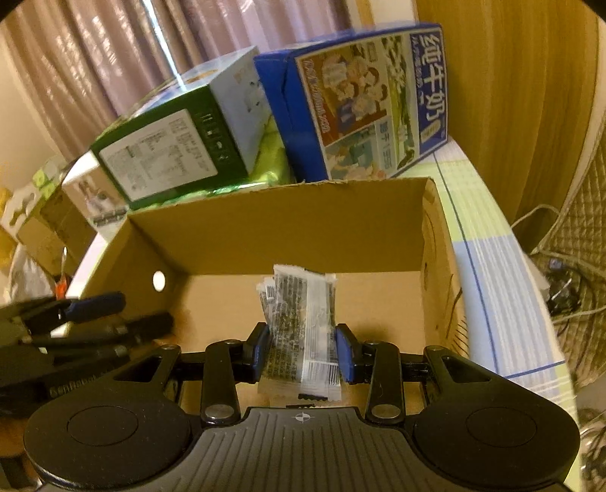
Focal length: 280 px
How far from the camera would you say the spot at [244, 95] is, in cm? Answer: 31.2 centimeters
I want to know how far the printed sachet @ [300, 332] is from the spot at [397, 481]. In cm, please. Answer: 10.6 centimeters
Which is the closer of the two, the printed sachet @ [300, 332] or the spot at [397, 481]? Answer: the spot at [397, 481]
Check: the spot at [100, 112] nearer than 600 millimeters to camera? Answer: nope
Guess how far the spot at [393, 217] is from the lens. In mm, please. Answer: 239 millimeters
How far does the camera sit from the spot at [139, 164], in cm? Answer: 30.0 centimeters
